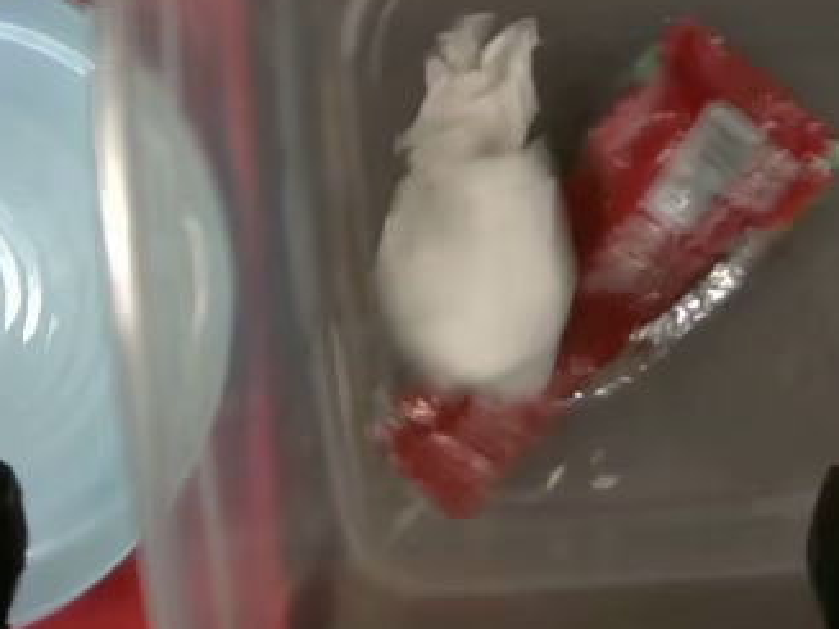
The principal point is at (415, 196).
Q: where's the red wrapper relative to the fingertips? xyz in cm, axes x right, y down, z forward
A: (7.2, -4.3, 11.1)
